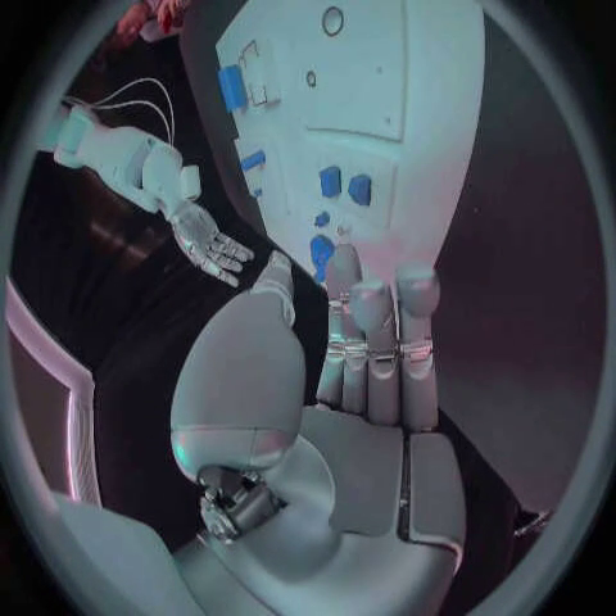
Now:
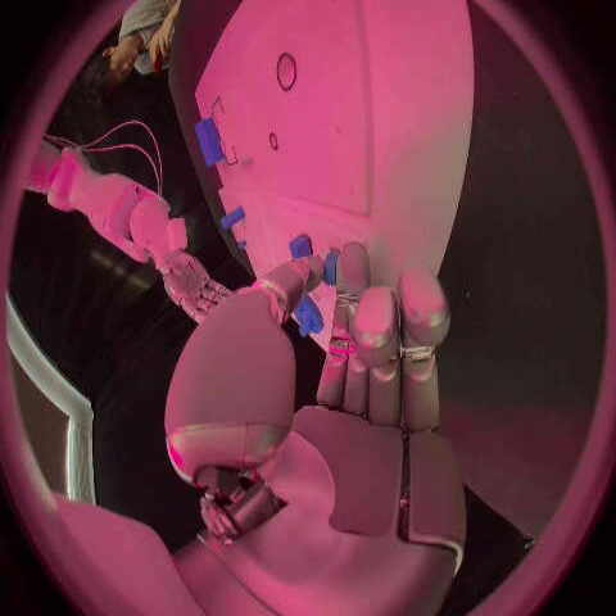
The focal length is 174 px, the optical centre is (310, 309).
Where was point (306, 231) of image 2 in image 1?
[336, 163]
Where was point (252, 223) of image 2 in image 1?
[272, 165]
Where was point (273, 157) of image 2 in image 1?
[310, 92]
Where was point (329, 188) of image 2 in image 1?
[366, 117]
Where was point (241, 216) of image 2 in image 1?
[261, 159]
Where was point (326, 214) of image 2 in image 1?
[359, 144]
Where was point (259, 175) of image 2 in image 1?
[289, 113]
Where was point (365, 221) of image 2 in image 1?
[396, 148]
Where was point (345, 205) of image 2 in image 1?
[381, 132]
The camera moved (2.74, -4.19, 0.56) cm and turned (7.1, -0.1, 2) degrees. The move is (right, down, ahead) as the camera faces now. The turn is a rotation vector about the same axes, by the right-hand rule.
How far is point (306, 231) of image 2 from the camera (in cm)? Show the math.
Same point in image 1: (336, 163)
Lens distortion: too large to triangulate
Estimated depth ~ 16.4 cm
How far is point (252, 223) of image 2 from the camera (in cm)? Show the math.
Same point in image 1: (272, 165)
Lens distortion: too large to triangulate
Estimated depth ~ 25.2 cm
